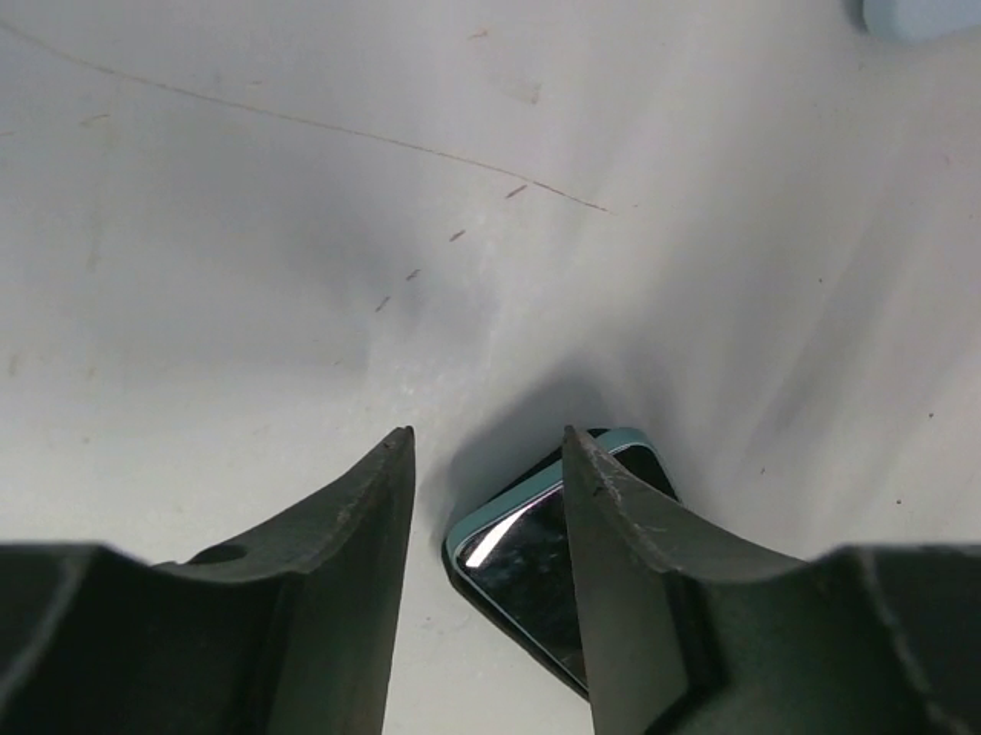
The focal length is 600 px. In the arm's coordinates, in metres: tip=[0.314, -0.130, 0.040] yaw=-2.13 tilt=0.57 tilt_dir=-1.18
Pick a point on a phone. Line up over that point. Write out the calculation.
Phone: pixel (506, 555)
Spot straight below the gripper: (447, 388)
Error right in the picture: about 0.010 m
Error up in the picture: about -0.049 m
Picture right, in the arm's axes = (cos(yaw), sin(yaw)) = (cos(-2.13), sin(-2.13)) = (-0.531, -0.848)
Picture up, in the arm's axes = (-sin(yaw), cos(yaw)) = (0.848, -0.531)
Move = error right * picture right + error up * picture up = 0.010 * (-0.531, -0.848) + (-0.049) * (0.848, -0.531) = (-0.047, 0.018) m
Goal = tip + move = (0.314, -0.130) + (-0.047, 0.018) = (0.267, -0.112) m
Distance to move = sqrt((-0.047)^2 + 0.018^2) = 0.050 m
Lined up to begin with (within 0.02 m)? 0.050 >= 0.02, so no
